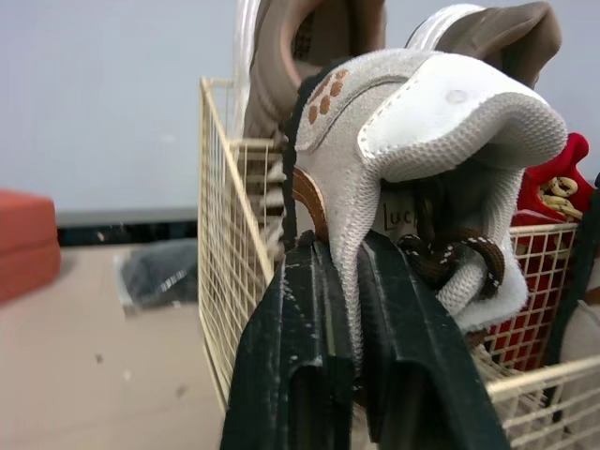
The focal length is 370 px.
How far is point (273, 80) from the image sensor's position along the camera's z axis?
19.3 cm

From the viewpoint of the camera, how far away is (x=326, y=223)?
0.09 meters

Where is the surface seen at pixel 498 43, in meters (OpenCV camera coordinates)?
(0.131, -0.118, 0.245)

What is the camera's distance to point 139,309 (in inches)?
14.67

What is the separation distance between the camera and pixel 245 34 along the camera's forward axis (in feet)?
0.66

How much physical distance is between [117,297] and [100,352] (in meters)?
0.10

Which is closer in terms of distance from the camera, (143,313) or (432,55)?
(432,55)

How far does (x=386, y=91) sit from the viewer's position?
0.283 feet

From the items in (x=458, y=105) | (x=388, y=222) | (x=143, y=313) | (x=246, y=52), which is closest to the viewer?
(x=458, y=105)

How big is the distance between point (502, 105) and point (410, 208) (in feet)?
0.12

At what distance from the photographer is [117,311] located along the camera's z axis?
368mm

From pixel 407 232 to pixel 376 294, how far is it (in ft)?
0.12

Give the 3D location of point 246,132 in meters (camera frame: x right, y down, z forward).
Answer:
(-0.031, -0.049, 0.207)

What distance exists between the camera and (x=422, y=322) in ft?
0.20

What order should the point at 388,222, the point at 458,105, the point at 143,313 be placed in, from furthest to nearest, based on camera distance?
1. the point at 143,313
2. the point at 388,222
3. the point at 458,105

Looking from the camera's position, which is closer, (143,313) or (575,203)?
(575,203)

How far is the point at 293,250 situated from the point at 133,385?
252 millimetres

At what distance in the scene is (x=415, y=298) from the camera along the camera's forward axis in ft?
0.21

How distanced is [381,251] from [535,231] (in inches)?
7.47

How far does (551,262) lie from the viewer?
233mm

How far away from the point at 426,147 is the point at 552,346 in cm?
22.6

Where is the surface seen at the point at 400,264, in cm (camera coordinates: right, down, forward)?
(1.9, 0.8, 7.1)

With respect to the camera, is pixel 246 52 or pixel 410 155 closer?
pixel 410 155
